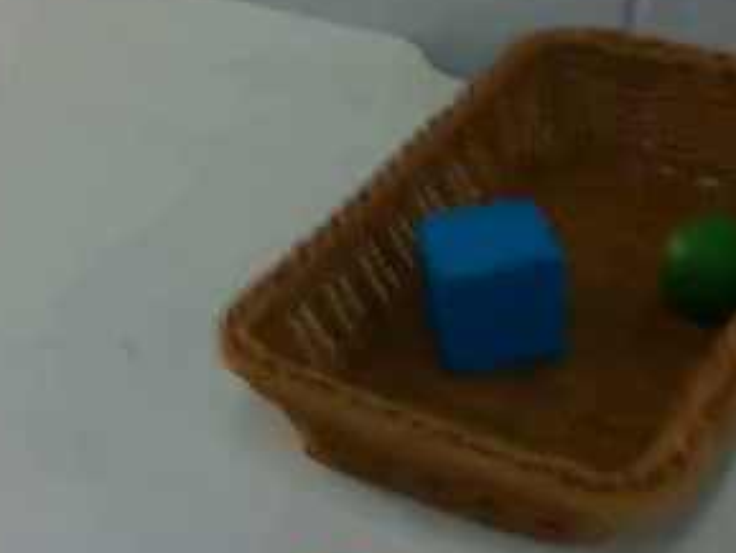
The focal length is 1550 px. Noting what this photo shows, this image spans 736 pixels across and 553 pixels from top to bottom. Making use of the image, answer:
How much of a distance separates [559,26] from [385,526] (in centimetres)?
36.0

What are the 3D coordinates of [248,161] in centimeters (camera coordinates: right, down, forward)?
(-6.3, -6.1, 82.3)

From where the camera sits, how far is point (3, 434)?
25.88 inches

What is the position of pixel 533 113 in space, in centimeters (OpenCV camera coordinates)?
(8.0, -7.9, 76.9)

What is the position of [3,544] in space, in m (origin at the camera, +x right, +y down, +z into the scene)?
(-0.144, 0.106, 0.604)

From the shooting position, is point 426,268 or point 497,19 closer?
point 426,268

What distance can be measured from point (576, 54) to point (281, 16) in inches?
9.66

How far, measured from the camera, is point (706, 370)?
0.578m

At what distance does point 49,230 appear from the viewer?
78.1 cm

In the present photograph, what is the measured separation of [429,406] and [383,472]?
41 millimetres

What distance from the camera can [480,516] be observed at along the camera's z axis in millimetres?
595

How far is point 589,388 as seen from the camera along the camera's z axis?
63.9 cm

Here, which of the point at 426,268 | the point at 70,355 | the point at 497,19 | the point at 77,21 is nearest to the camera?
the point at 426,268

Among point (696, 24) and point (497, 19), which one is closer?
point (696, 24)

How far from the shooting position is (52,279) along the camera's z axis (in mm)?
747

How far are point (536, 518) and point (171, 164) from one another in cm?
33.5

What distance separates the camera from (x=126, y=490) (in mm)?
626

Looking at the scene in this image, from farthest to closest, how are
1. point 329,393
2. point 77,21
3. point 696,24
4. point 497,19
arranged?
point 77,21
point 497,19
point 696,24
point 329,393

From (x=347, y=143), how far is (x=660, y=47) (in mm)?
172

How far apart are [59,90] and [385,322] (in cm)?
31.2

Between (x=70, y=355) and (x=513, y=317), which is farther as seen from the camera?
(x=70, y=355)

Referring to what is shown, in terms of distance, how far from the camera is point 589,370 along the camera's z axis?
648 mm

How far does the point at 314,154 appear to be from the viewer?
826 mm
